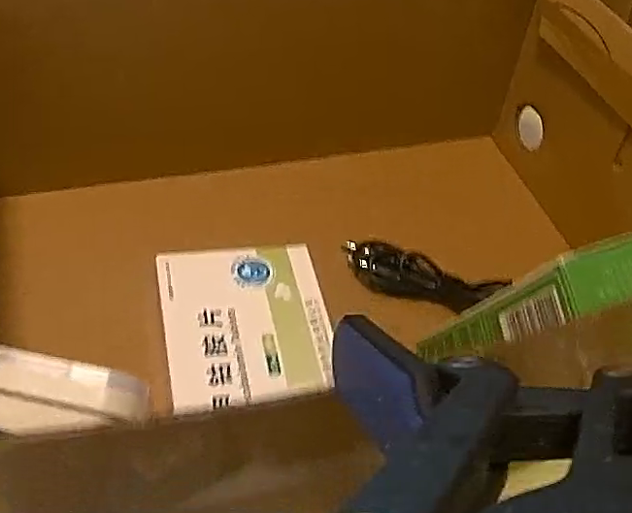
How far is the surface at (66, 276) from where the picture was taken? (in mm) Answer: roughly 330 mm
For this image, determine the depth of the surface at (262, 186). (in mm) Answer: roughly 394 mm
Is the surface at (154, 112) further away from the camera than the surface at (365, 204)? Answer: no
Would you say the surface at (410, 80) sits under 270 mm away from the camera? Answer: no
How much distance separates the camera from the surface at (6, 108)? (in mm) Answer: roughly 309 mm
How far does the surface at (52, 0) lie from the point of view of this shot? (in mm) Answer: roughly 280 mm
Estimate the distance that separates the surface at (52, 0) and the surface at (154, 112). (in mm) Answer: roughly 82 mm
